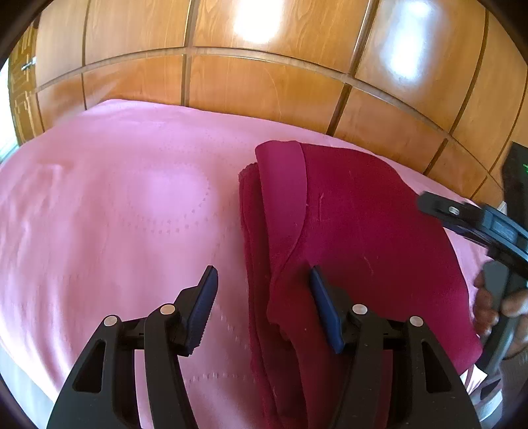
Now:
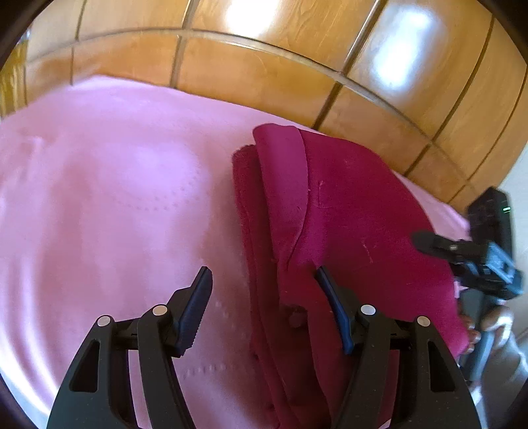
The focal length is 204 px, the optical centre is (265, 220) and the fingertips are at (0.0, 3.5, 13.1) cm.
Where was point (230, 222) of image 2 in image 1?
[237, 244]
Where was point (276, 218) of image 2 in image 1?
[272, 234]
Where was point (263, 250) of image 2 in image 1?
[261, 268]
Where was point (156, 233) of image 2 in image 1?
[169, 256]
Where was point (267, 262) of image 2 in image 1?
[264, 279]
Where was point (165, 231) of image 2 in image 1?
[177, 254]
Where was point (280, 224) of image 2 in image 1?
[276, 240]
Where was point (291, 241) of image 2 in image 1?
[285, 255]
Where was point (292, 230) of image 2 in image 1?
[287, 245]
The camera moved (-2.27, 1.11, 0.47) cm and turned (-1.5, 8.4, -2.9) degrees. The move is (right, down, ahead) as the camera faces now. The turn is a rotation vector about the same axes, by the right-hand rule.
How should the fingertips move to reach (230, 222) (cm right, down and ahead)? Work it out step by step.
In image 1: (237, 244)
Lens distortion: small
Corrected for the turn = (237, 244) rotated by (1.5, -8.4, 2.9) degrees = (205, 237)
Parallax in x = 205 - 230 = -25 px
Pixels from centre = 205 - 265 = -60 px
Depth = (focal length × move right - pixels from centre × move ahead) / parallax = (204 × (-2.27) - (-60) × 0.47) / (-25) = (-463.08 - (-28.2)) / (-25) = -434.88 / (-25) = 17.4 cm
Right of the camera = (x - centre x) × depth / focal length = (230 - 265) × 17.4 / 204 = -3.0 cm
Down from the camera = (y - centre y) × depth / focal length = (222 - 220) × 17.4 / 204 = 0.2 cm
Offset = (right, down, depth) - fingertips = (-3.0, 0.2, 17.4) - (0.0, 3.5, 13.1) = (-3.0, -3.3, 4.3) cm
Between the fingers? no
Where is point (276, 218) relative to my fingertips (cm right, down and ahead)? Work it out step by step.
In image 1: (272, 234)
Lens distortion: small
Corrected for the turn = (272, 234) rotated by (1.5, -8.4, 2.9) degrees = (241, 228)
Parallax in x = 241 - 276 = -35 px
Pixels from centre = 241 - 265 = -24 px
Depth = (focal length × move right - pixels from centre × move ahead) / parallax = (204 × (-2.27) - (-24) × 0.47) / (-35) = (-463.08 - (-11.28)) / (-35) = -451.8 / (-35) = 12.9 cm
Right of the camera = (x - centre x) × depth / focal length = (276 - 265) × 12.9 / 204 = 0.7 cm
Down from the camera = (y - centre y) × depth / focal length = (218 - 220) × 12.9 / 204 = -0.1 cm
Offset = (right, down, depth) - fingertips = (0.7, -0.1, 12.9) - (0.0, 3.5, 13.1) = (0.7, -3.6, -0.2) cm
Between the fingers? no
